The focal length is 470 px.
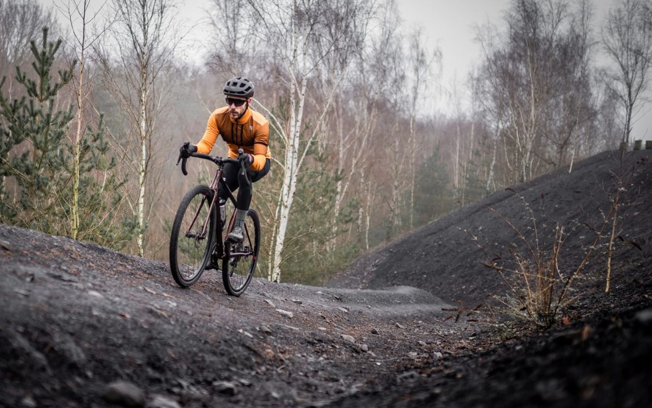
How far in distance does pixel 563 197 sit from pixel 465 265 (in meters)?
4.62

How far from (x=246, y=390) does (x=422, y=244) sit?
49.6ft

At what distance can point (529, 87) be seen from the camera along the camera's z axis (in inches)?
946

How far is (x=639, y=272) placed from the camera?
8209mm

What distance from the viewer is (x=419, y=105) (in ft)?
91.4

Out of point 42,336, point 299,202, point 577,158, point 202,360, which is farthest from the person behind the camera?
point 577,158

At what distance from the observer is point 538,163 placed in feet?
95.7

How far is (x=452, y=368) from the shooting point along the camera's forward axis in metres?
3.32

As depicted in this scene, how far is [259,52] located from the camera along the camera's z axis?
15104 mm

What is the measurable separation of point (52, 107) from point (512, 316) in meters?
8.42

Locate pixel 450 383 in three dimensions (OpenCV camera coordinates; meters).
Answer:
(0.70, 1.01, 2.66)

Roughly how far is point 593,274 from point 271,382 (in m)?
8.75

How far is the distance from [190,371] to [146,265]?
2.64 m

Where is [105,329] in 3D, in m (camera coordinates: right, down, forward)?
(-1.43, 0.82, 3.07)

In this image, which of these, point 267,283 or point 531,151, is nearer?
point 267,283

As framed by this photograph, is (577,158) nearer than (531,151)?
No

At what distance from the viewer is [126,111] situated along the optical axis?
38.4 feet

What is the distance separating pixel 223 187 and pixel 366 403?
325 centimetres

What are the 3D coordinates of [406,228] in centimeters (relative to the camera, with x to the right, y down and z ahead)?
(513, 154, 3020)

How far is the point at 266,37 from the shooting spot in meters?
12.8

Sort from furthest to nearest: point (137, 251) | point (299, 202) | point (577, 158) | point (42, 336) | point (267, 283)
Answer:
point (577, 158) → point (299, 202) → point (137, 251) → point (267, 283) → point (42, 336)

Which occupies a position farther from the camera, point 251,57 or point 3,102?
point 251,57

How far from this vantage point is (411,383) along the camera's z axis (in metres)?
3.05
